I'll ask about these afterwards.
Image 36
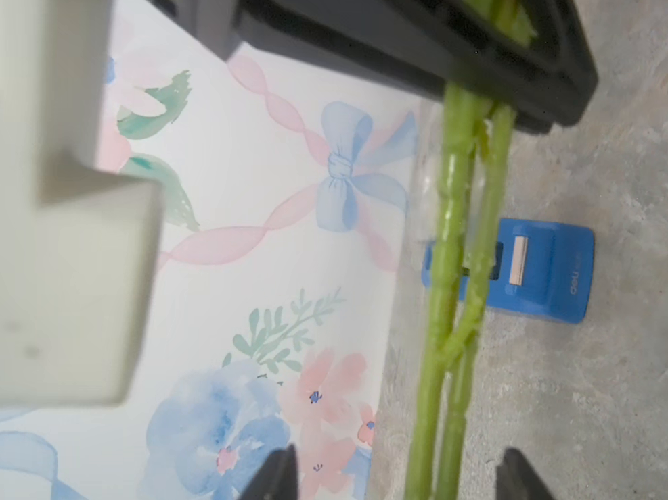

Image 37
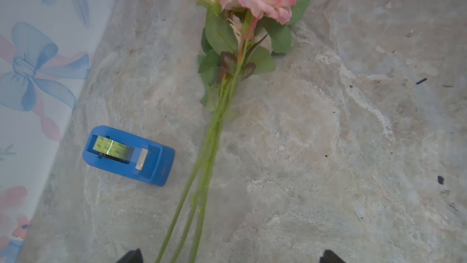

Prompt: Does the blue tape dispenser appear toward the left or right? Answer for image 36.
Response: Right

